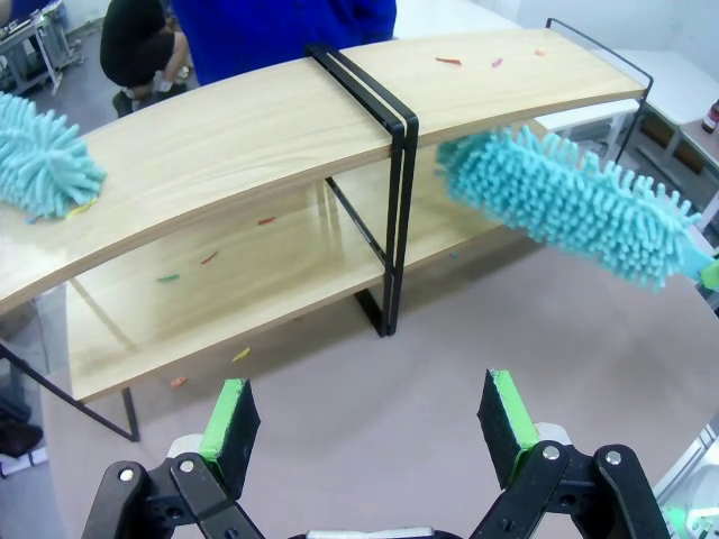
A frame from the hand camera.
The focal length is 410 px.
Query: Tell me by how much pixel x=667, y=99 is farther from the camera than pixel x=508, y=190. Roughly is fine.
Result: ~83 centimeters
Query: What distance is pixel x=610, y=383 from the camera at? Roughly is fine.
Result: ~54 centimeters
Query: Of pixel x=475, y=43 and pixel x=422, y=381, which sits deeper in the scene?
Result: pixel x=422, y=381
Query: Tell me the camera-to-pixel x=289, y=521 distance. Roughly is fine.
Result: ~45 centimeters
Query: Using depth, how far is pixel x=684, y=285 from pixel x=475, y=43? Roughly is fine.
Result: ~63 centimeters
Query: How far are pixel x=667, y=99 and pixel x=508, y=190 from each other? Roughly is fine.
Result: ~152 centimeters
